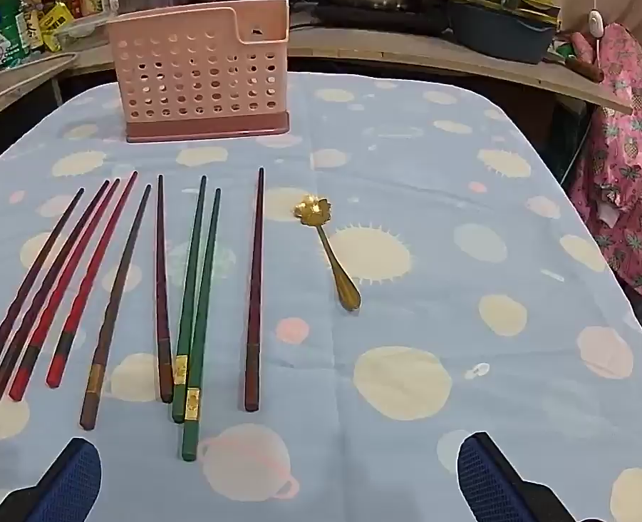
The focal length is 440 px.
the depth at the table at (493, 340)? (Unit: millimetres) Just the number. 260
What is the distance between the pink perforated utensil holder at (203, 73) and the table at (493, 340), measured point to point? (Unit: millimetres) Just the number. 366
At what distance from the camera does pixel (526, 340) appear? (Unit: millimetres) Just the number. 261
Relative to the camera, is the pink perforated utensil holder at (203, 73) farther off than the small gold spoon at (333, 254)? Yes.
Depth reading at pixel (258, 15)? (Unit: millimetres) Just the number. 434
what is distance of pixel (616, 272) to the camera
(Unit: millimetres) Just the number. 851
